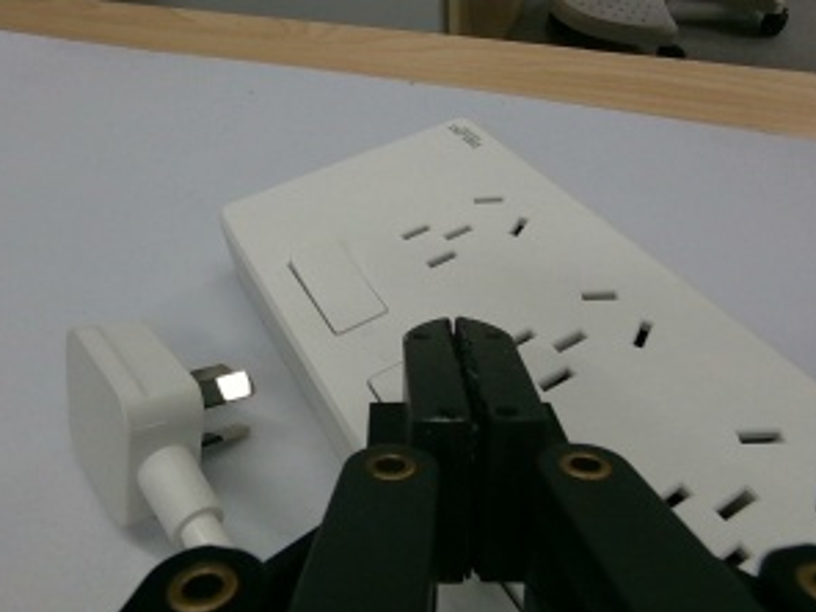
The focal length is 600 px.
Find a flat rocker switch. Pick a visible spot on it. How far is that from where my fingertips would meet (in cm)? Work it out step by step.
Where the fingertips would meet: at (448, 365), depth ≈ 11.2 cm
Flat rocker switch: at (337, 288), depth ≈ 14.5 cm
Ahead = object depth - fingertip depth = 14.5 - 11.2 = 3.3 cm
Right of the fingertips ≈ -2.4 cm
Down from the fingertips ≈ -1.7 cm
Total distance = sqrt(ahead^2 + right^2 + down^2) = sqrt(3.3^2 + (-2.4)^2 + (-1.7)^2) = 4.4 cm
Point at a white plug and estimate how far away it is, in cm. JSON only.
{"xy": [114, 406], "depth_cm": 11.4}
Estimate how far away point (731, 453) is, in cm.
10.9
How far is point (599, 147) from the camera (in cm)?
22.0
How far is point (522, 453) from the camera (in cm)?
7.2
